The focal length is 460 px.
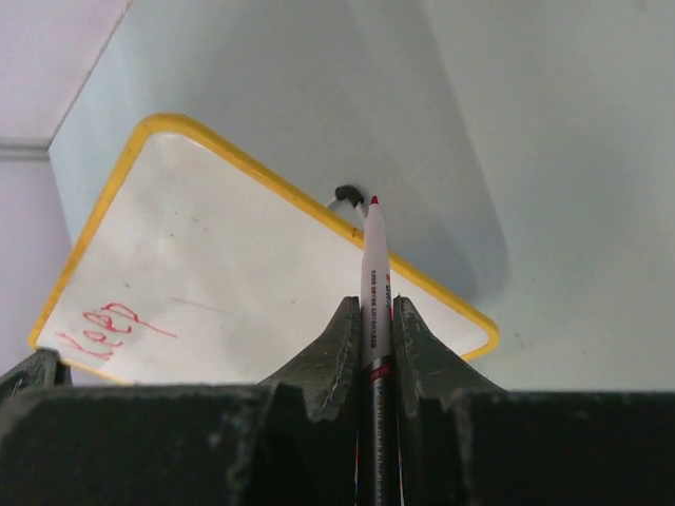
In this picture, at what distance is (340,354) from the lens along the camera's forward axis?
0.09 m

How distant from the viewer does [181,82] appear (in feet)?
1.65

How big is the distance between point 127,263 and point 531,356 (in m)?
0.24

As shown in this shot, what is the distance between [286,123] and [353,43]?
0.09 meters

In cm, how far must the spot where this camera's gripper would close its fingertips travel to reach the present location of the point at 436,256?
16.0

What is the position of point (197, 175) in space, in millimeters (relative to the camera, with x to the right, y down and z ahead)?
(-60, -34, 205)

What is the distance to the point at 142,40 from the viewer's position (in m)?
0.56

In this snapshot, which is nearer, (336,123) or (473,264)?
(473,264)

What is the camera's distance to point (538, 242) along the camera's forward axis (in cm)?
24.8

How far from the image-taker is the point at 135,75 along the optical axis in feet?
1.90

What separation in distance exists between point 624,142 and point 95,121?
69.4cm

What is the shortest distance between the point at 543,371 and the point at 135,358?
0.28 metres

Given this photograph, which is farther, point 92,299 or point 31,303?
point 31,303

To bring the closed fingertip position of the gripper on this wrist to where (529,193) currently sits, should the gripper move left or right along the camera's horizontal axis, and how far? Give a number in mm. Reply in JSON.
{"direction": "right", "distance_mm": 96}

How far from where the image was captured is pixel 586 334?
0.24 meters

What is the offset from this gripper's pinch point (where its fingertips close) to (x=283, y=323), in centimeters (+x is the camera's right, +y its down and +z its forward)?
(-4.6, 2.4, 12.6)

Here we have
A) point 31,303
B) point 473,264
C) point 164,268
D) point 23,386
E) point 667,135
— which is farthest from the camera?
point 31,303

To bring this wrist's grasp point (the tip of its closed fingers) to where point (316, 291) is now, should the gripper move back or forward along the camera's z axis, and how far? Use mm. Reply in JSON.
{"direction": "forward", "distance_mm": 99}

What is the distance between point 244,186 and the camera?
0.670 feet

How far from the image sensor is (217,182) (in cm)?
20.6

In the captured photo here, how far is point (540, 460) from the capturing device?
30 mm

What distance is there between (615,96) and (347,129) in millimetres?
184

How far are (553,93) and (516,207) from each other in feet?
0.21

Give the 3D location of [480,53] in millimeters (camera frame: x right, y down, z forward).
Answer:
(84, -118, 259)

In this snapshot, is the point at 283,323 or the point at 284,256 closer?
the point at 284,256

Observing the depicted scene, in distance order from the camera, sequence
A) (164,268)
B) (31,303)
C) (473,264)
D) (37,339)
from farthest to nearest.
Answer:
(31,303), (37,339), (473,264), (164,268)

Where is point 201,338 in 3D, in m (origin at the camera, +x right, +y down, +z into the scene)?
(-0.087, 0.056, 0.305)
